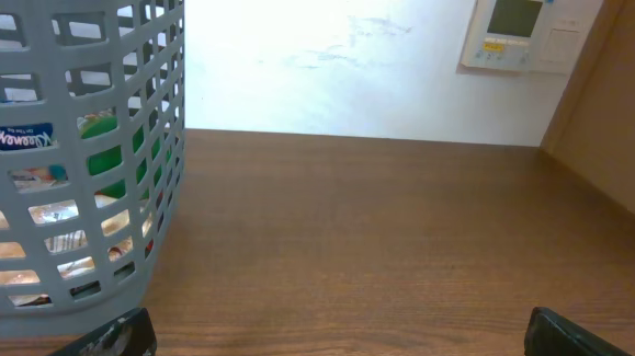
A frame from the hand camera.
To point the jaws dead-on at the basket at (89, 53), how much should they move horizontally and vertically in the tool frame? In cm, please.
left by 12.1 centimetres and up by 6.4 centimetres
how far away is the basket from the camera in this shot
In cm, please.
approximately 16.7 centimetres
